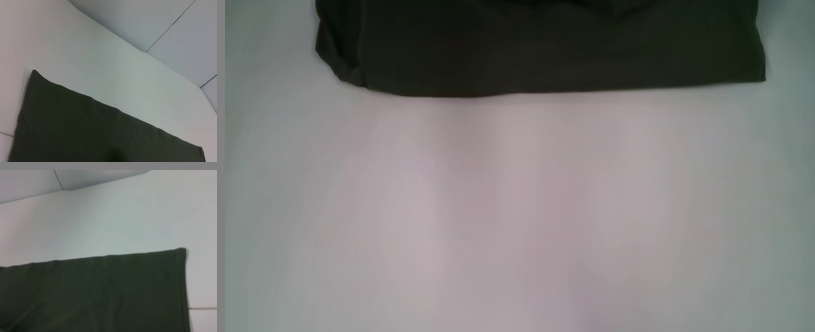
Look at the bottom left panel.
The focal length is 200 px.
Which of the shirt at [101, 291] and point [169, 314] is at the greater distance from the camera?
It would be the shirt at [101, 291].
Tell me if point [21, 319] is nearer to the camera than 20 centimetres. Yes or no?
no
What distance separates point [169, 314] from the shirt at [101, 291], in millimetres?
It comes to 142 millimetres.
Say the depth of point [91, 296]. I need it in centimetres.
That's 42 centimetres.
